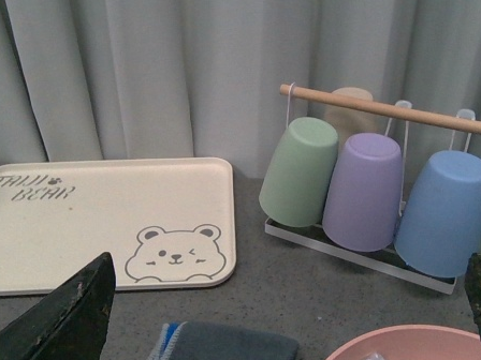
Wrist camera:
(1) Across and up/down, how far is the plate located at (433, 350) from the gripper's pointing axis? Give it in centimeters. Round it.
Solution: 13 right, 20 down
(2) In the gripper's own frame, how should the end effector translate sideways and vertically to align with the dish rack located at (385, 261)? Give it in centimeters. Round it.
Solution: 15 right, 26 down
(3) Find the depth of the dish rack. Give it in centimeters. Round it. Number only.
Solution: 48
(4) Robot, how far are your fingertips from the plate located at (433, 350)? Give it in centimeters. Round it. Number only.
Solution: 26
